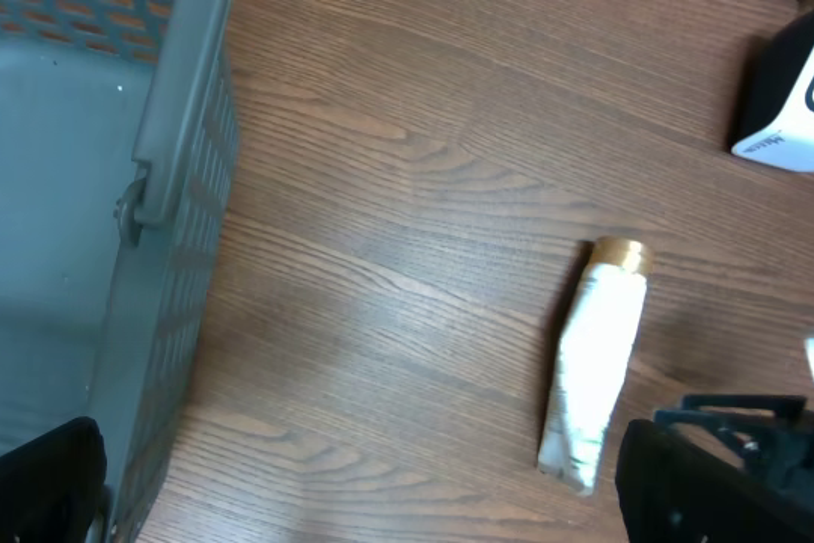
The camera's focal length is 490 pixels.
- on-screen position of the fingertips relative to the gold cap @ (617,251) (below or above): Below.
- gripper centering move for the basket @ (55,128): 0.25 m to the left / 0.00 m up.
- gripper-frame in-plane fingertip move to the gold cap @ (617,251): 0.23 m to the right / 0.10 m down.
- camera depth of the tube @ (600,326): 0.41 m.
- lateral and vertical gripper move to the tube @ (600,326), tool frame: 0.21 m to the right / 0.15 m down.
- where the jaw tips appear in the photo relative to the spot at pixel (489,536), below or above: Above.
